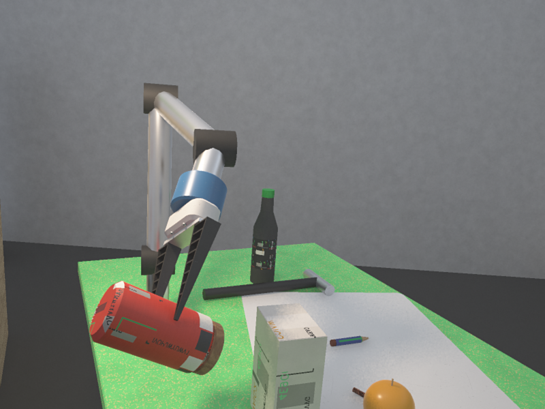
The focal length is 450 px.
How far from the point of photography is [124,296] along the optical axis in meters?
0.483

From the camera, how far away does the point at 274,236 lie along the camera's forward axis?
1.086 m

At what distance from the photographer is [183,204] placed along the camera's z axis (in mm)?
608

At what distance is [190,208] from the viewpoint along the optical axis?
1.896 feet

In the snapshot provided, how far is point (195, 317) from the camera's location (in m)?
0.529

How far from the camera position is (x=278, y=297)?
1.041 m

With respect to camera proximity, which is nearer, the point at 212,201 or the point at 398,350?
the point at 212,201

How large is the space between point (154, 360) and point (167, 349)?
0.023 m

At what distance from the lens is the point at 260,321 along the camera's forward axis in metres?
0.618

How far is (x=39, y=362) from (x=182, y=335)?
1878 millimetres

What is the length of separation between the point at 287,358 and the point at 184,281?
6.21 inches

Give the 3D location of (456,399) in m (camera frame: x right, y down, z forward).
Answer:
(0.289, 0.306, 0.714)

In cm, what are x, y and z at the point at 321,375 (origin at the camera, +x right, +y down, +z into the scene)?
(6.3, 21.7, 57.7)

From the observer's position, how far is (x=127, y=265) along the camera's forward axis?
1.166 m

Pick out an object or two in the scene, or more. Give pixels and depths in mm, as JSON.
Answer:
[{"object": "marker", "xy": [347, 341], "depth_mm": 850}, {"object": "jar", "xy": [156, 330], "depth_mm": 491}, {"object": "box", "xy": [287, 358], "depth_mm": 555}, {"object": "bottle", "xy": [264, 240], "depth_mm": 1079}]

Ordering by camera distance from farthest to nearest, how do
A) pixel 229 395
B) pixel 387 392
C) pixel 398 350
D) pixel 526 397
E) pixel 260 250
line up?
pixel 260 250 → pixel 398 350 → pixel 526 397 → pixel 229 395 → pixel 387 392

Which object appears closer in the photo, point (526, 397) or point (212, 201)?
point (212, 201)

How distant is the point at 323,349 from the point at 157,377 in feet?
0.985
